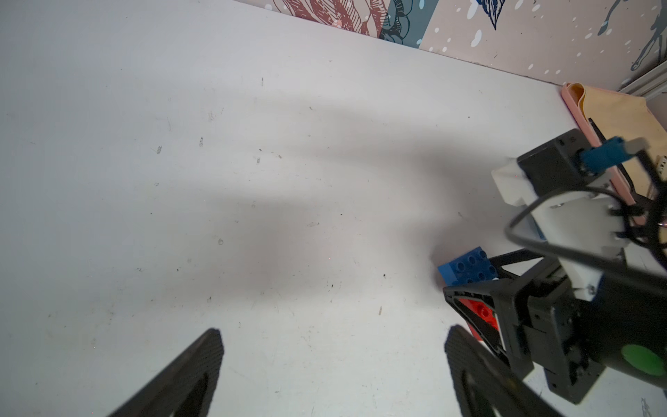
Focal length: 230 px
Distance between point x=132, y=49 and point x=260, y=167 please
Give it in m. Point x=132, y=49 and point x=260, y=167 sit about 0.213 meters from each other.
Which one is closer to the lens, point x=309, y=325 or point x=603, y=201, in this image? In the depth comparison of point x=309, y=325 and point x=603, y=201, the closer one is point x=603, y=201.
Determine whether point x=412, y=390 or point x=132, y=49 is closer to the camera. Out of point x=412, y=390 and point x=132, y=49, closest to the camera is point x=412, y=390.
